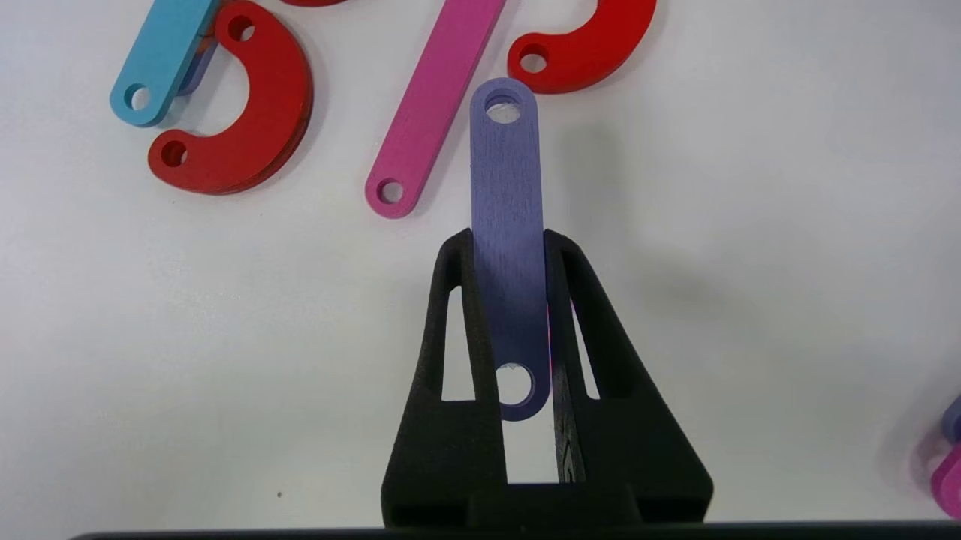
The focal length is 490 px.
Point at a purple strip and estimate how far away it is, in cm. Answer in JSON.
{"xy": [505, 188], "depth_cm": 12.2}
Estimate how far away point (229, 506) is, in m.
0.167
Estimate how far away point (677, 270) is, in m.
0.162
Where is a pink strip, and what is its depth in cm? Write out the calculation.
Location: (432, 106)
Opposite edges: (405, 91), (456, 113)
Apparent span = √((456 − 405)² + (113 − 91)²) = 56 px
Physical span ≈ 2.0 cm
Depth = focal length × physical span ÷ apparent span = 490 × 2.0 ÷ 56 = 17.5 cm
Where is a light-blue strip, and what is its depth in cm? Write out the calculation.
Location: (161, 60)
Opposite edges: (134, 43), (187, 68)
Apparent span = √((187 − 134)² + (68 − 43)²) = 59 px
Physical span ≈ 2.2 cm
Depth = focal length × physical span ÷ apparent span = 490 × 2.2 ÷ 59 = 18.3 cm
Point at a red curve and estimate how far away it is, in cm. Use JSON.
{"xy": [585, 45], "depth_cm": 16.5}
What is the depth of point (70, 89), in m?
0.183
